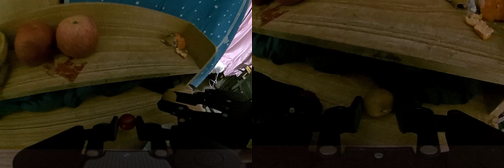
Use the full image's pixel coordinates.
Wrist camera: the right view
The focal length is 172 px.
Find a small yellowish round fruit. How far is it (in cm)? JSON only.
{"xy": [379, 103], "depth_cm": 14.7}
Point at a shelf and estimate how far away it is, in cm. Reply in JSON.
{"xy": [376, 29], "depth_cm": 14.8}
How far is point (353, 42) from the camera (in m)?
0.141
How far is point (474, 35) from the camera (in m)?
0.135
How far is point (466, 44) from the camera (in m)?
0.130
